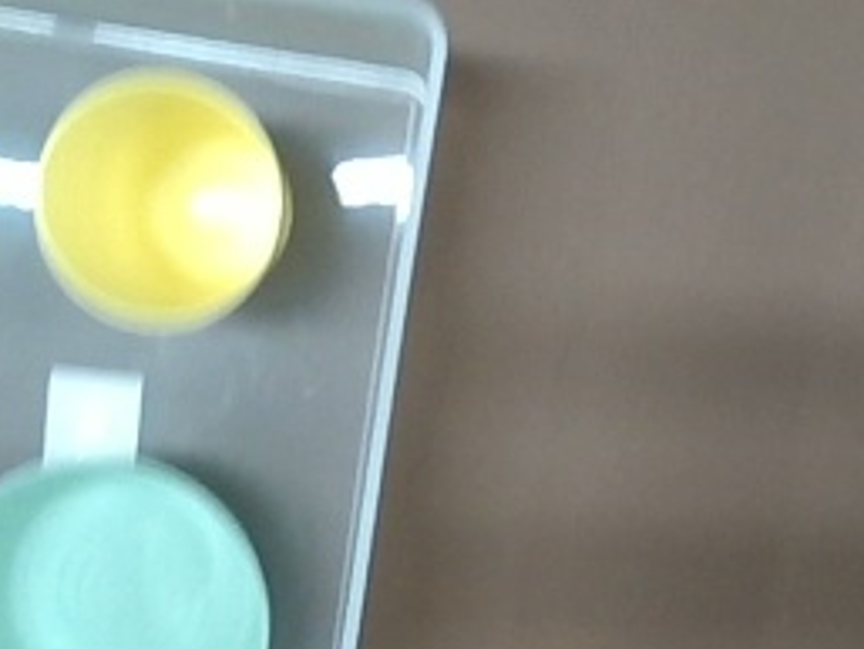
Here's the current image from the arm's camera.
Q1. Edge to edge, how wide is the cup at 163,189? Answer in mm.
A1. 88 millimetres

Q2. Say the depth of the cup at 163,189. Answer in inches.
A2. 18.3 inches

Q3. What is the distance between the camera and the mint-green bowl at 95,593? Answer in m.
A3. 0.500 metres

